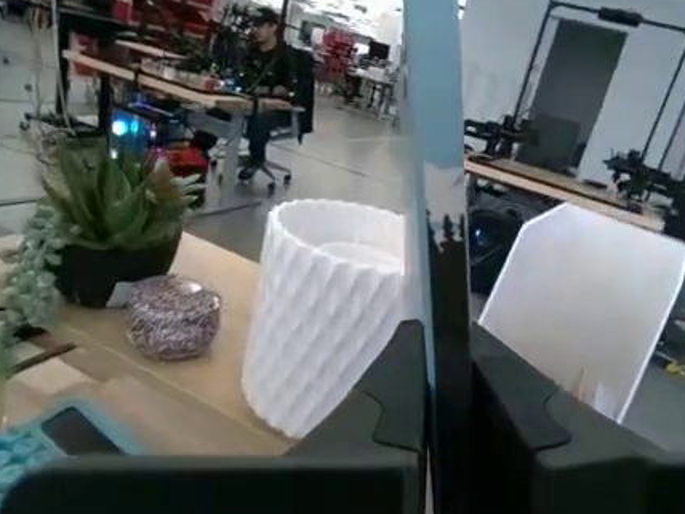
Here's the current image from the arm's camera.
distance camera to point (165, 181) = 39.8 centimetres
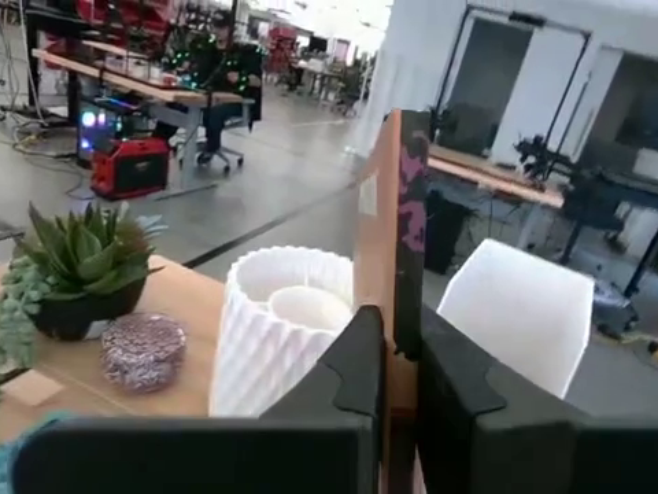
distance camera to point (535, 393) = 6.2 centimetres
